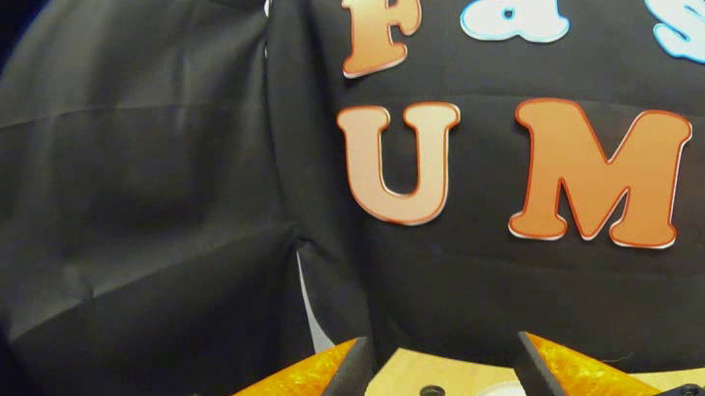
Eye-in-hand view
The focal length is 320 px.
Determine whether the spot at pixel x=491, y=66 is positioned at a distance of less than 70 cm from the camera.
yes
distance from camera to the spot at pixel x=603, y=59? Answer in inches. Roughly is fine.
16 in
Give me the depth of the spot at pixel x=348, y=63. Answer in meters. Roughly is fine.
0.76 m
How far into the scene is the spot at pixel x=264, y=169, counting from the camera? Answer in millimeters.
902 mm
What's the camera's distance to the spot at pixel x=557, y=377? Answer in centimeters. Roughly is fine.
8 cm
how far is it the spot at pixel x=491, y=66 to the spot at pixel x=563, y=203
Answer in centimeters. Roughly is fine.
35 cm
